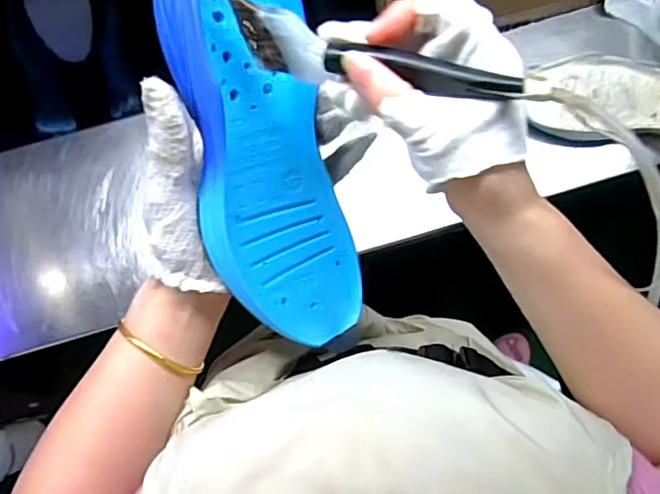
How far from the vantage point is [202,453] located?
27.1cm

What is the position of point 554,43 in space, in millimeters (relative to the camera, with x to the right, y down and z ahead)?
(293, -264, 719)

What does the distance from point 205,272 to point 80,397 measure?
0.111 m

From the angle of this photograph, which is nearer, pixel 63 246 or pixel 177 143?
pixel 177 143

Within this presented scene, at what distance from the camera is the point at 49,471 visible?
34.0cm

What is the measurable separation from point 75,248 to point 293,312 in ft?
1.425

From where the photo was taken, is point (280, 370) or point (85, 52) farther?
point (85, 52)

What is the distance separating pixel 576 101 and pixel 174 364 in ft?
0.918

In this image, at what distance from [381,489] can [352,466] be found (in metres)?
0.018

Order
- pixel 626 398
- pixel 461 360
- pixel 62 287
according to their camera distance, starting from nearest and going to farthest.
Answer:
1. pixel 626 398
2. pixel 461 360
3. pixel 62 287

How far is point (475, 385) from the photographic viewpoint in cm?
29.3

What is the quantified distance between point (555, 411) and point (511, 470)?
46mm

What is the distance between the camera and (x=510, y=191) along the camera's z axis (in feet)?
0.921

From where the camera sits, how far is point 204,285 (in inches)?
13.65

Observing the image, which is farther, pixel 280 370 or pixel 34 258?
pixel 34 258

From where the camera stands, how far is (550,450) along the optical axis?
23.6 cm

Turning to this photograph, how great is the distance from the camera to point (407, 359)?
33.1 cm

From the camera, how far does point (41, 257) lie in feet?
2.274

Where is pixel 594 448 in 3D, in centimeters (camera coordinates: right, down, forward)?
(11.9, 9.0, 23.6)

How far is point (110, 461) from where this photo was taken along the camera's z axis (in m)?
0.341

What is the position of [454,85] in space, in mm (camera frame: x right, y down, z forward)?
(61, -78, 271)

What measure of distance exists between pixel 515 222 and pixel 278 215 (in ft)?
0.485

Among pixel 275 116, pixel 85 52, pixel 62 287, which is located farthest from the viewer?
pixel 85 52
